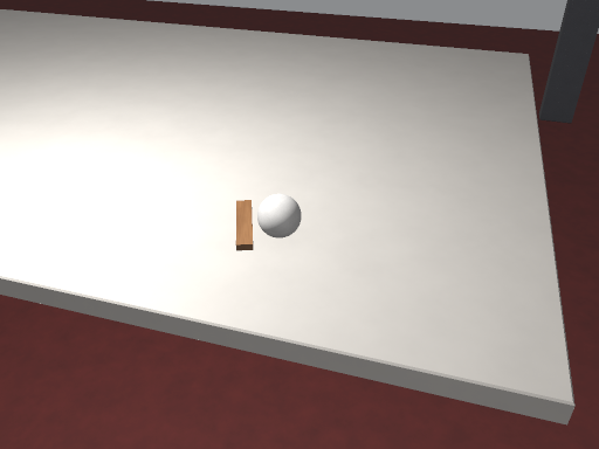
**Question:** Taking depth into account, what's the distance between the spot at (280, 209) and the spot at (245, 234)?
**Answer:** 0.059 m

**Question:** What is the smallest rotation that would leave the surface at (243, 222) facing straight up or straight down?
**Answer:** 0 degrees

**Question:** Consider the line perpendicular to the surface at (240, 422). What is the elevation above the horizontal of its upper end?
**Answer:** 90 degrees

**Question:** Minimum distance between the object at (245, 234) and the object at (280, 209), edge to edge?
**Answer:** 0.011 m

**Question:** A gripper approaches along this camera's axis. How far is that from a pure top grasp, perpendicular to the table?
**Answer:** 57 degrees

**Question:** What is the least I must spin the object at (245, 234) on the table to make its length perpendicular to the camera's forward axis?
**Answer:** 85 degrees

